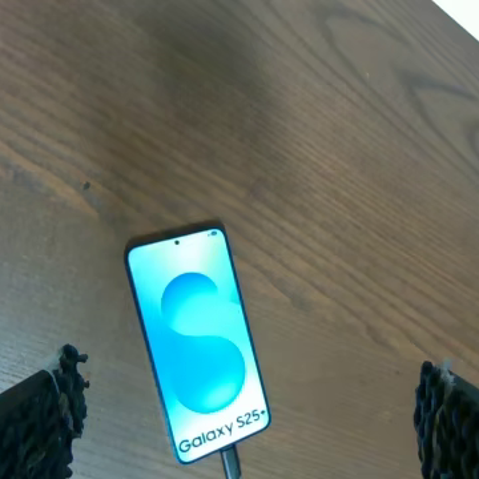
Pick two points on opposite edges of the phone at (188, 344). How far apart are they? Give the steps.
Actual size ≈ 7.2 cm
Endpoints: (149, 354), (247, 329)
Apparent size = √((247 - 149)² + (354 - 329)²) = 101 px
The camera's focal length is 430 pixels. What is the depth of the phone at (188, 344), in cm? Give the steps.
Distance = focal length × actual size / apparent size = 430 × 7.2 / 101 = 30.7 cm
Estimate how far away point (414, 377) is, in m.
0.395
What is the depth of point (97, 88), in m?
0.299
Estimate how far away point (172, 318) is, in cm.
29.9
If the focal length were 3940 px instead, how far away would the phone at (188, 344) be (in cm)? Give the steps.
Distance = focal length × actual size / apparent size = 3940 × 7.2 / 101 = 280.9 cm
